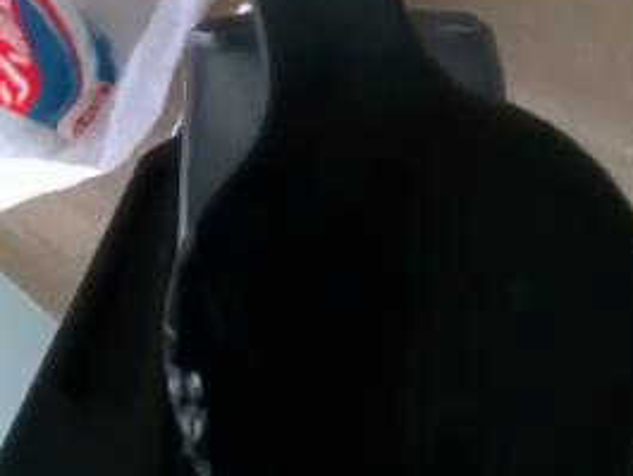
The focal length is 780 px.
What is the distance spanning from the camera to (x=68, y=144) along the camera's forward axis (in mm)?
467

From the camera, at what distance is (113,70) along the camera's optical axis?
52.6 cm

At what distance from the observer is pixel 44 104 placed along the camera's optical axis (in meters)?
0.460

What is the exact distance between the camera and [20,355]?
139.1 cm

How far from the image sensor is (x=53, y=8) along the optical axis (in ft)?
1.642

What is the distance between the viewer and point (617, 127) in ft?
1.356

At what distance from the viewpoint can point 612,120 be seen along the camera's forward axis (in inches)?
16.31

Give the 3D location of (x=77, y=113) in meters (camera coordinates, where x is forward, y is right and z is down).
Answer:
(0.491, -0.153, -0.081)

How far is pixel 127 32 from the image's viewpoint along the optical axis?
52.9 cm

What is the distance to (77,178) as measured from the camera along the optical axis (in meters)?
0.460
